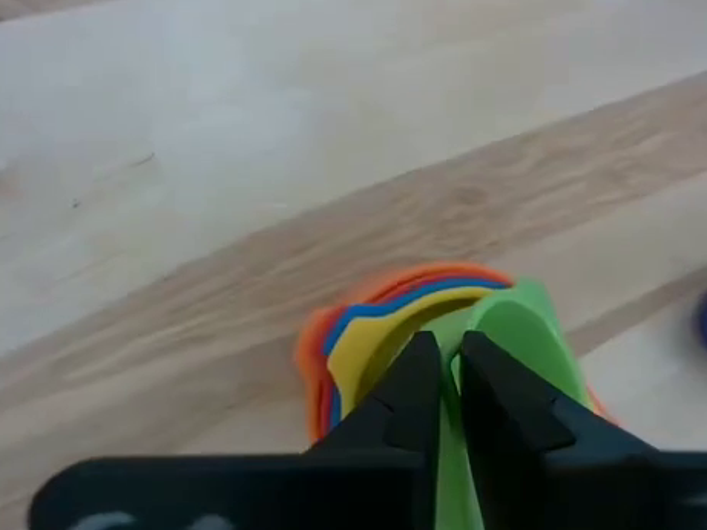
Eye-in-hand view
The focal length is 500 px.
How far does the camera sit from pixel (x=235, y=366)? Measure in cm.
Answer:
Pixel (x=235, y=366) is at a depth of 19cm.
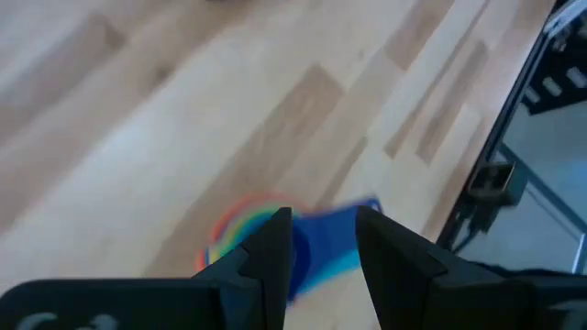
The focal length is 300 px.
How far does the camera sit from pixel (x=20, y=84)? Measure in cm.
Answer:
Pixel (x=20, y=84) is at a depth of 23cm.
